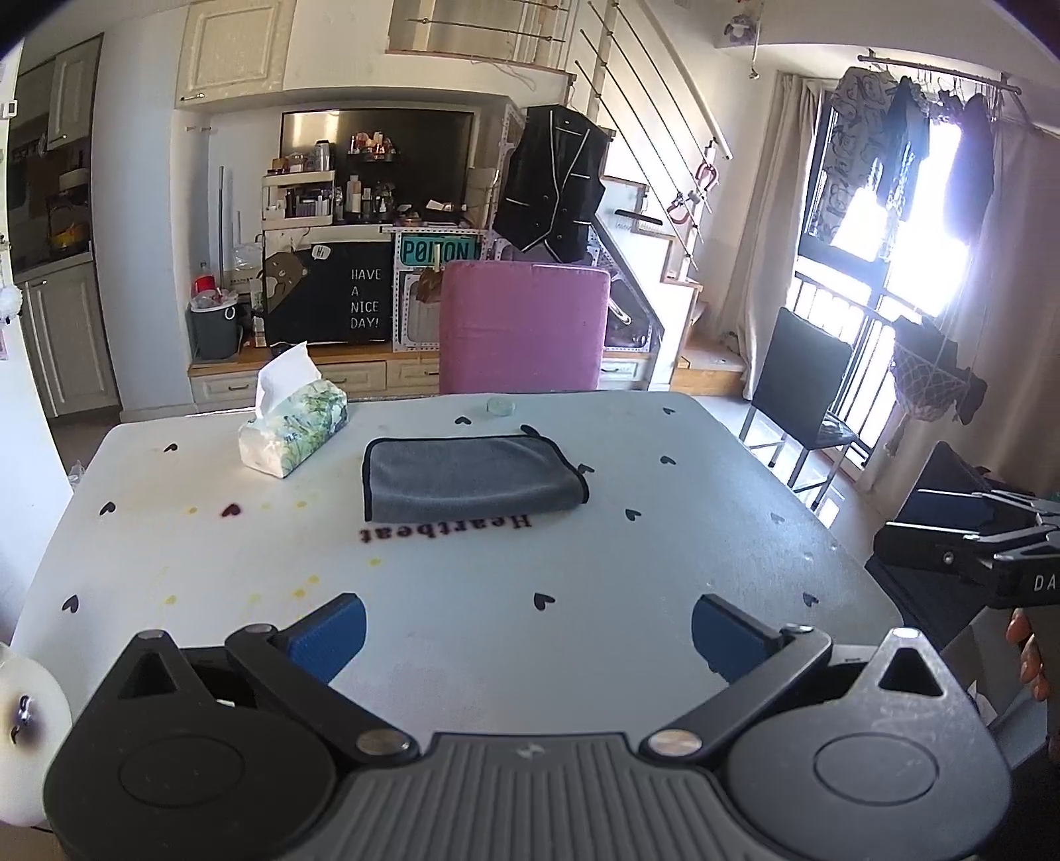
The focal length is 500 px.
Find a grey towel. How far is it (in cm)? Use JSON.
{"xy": [465, 476], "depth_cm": 69.4}
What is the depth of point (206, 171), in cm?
167.0
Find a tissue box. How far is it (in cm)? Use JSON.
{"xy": [277, 440], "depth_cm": 61.1}
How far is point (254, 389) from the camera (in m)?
2.055
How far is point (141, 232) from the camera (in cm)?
141.2
